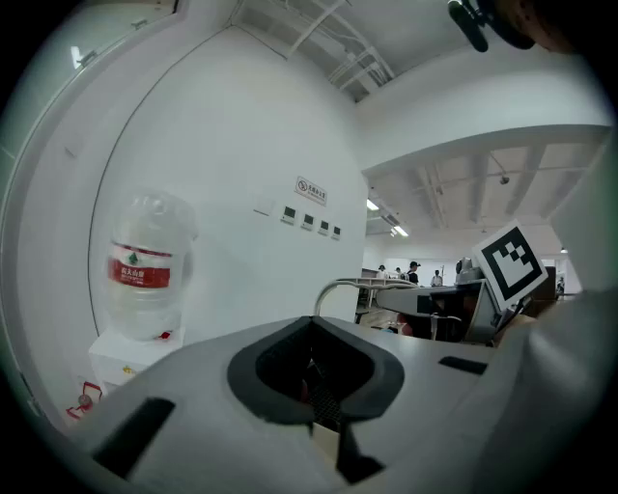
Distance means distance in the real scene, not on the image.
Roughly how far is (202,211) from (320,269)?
73.1cm

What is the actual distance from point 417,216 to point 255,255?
5.30 m

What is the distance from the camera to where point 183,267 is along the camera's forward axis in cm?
49.3

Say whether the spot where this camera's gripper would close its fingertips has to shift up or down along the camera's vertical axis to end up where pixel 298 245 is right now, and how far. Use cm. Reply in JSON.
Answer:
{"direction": "up", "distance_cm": 5.9}

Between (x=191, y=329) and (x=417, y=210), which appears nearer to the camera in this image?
(x=191, y=329)

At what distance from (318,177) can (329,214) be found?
0.27 meters

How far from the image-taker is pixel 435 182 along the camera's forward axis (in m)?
2.58

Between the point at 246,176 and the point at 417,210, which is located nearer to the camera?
the point at 246,176

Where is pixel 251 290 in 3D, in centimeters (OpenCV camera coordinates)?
(-28.2, 21.8, 67.0)

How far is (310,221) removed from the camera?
0.89 m

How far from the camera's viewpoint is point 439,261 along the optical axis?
4.31m

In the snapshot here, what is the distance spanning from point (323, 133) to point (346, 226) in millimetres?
776

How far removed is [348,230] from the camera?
44.06 inches

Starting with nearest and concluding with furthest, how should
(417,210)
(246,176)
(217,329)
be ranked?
(217,329), (246,176), (417,210)

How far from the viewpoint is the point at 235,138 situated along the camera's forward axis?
0.61 meters

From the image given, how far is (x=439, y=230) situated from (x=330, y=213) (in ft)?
18.98

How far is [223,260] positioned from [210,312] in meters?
0.24

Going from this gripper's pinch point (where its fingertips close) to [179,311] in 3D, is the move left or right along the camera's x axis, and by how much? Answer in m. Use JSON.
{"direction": "left", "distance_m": 0.518}

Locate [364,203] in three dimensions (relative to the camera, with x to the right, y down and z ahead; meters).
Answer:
(0.518, -0.410, 1.292)

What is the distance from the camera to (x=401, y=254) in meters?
5.15

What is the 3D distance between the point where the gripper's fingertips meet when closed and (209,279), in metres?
0.64

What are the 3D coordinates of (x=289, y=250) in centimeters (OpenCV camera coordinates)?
(-11.2, 2.1, 80.4)

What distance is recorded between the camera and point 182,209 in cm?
33.2

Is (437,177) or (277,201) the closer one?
(277,201)

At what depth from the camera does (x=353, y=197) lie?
3.892 feet

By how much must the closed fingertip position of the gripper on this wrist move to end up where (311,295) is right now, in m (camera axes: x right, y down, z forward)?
(0.005, 0.258, 0.783)

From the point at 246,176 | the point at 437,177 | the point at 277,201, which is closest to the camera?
the point at 246,176
